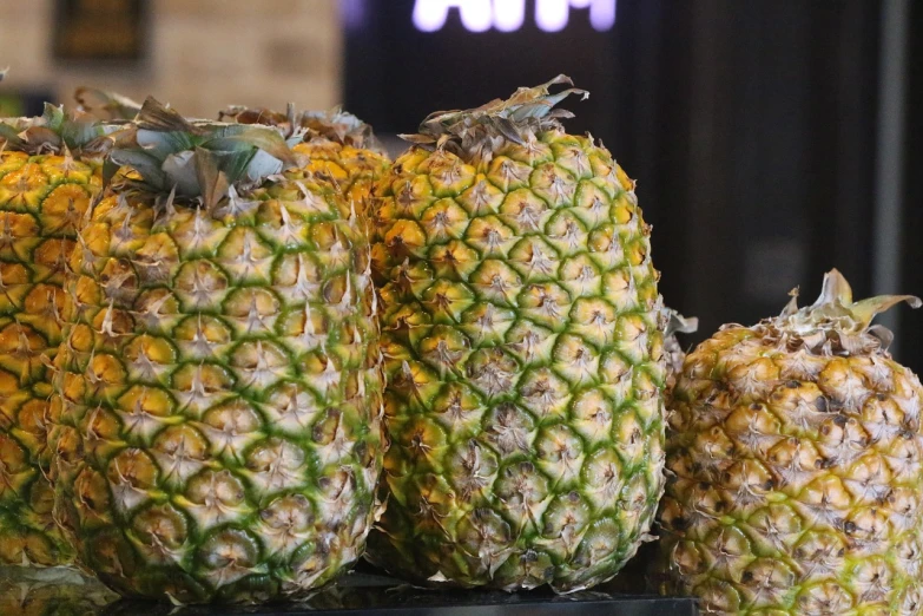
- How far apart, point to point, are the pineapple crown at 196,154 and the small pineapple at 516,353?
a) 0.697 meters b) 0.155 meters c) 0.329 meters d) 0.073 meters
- b
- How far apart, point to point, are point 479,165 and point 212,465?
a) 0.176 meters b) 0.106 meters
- a
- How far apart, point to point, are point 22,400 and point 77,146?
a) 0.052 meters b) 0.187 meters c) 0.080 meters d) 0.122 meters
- d
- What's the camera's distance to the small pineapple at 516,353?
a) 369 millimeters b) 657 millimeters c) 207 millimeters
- b
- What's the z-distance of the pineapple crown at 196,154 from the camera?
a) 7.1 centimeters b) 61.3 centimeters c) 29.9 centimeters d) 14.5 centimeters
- b
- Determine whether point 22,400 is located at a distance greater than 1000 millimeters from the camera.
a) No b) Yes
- a
